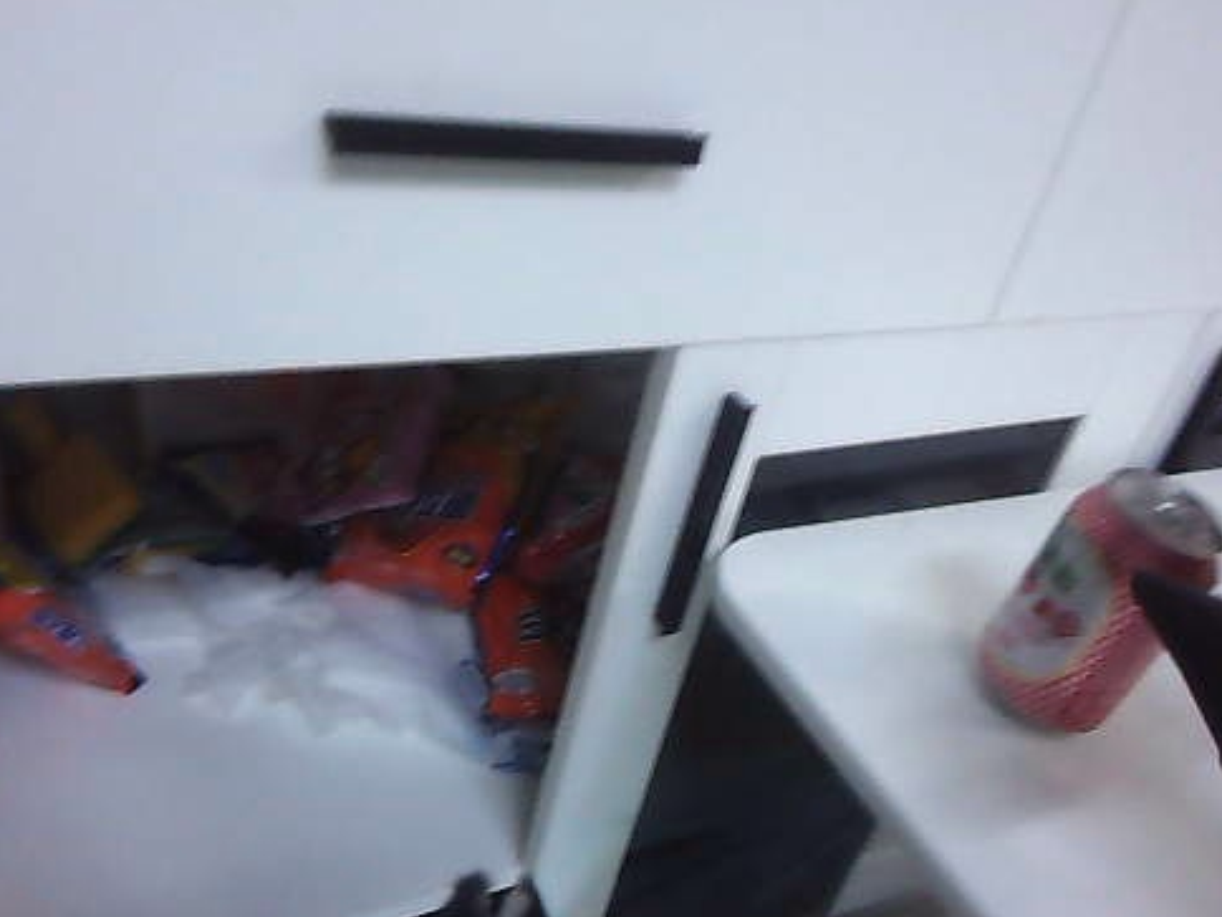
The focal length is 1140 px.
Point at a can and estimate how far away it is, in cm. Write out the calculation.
Position in the image: (1066, 645)
Endpoints: (1010, 710), (1184, 491)
Span in pixels = √((1184 - 1010)² + (710 - 491)²) = 280 px
True span ≈ 12.4 cm
Distance from the camera = focal length · true span / span in pixels = 1140 · 12.4 / 280 = 50.5 cm
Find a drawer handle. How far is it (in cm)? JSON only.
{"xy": [354, 132], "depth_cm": 38.0}
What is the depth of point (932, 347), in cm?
60.5
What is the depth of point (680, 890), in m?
0.84
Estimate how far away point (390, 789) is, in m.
0.78
